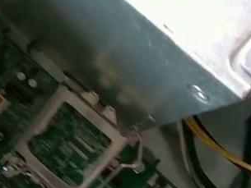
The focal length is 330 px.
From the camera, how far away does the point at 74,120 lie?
0.660 ft

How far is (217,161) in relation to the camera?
0.717 feet

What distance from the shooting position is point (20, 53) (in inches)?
8.08

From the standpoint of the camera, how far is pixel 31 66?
205 millimetres

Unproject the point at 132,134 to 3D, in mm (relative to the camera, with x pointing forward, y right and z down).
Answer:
(199, 4, 25)

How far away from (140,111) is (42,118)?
0.217ft

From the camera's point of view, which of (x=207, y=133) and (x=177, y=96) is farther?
(x=207, y=133)

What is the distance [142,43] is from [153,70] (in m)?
0.011

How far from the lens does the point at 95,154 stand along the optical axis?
19.9 centimetres

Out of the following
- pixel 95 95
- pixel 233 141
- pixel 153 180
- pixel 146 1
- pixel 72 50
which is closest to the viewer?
pixel 146 1

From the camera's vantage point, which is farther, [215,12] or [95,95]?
[95,95]

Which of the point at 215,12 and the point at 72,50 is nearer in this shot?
the point at 215,12

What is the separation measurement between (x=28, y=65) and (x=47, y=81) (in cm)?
1.7

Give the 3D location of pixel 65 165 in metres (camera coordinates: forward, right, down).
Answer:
(0.196, -0.037, 0.044)

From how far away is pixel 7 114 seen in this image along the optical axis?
19.7 centimetres

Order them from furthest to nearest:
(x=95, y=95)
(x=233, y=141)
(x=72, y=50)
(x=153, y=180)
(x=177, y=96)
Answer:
1. (x=233, y=141)
2. (x=153, y=180)
3. (x=95, y=95)
4. (x=72, y=50)
5. (x=177, y=96)

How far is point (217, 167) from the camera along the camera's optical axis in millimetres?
218

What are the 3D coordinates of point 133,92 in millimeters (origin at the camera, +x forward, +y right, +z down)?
(126, 3, 0)

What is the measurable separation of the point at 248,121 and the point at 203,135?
57 mm

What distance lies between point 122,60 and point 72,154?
111 millimetres

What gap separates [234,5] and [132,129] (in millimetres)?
132

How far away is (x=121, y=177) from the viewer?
198 millimetres

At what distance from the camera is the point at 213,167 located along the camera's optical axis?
8.57 inches
